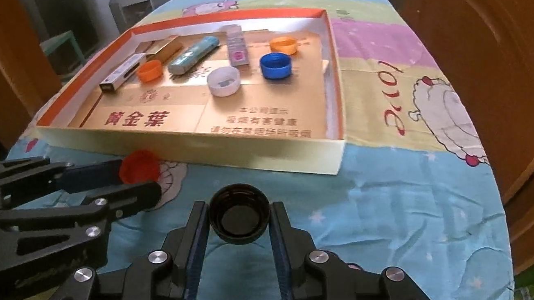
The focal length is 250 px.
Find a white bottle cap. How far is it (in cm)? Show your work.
Location: (224, 81)
Edges: (208, 86), (239, 76)
Apparent span = √((239 − 208)² + (86 − 76)²) = 33 px
True span ≈ 3.0 cm
Distance from the camera = focal length × true span ÷ apparent span = 250 × 3.0 ÷ 33 = 22.7 cm
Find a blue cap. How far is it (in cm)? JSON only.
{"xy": [276, 65], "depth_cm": 23.5}
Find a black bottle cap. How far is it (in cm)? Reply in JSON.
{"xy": [239, 209], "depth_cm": 12.8}
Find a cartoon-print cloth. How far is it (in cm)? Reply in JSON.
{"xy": [412, 200], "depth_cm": 13.3}
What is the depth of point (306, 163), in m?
0.153
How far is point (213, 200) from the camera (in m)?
0.123
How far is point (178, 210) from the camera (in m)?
0.158
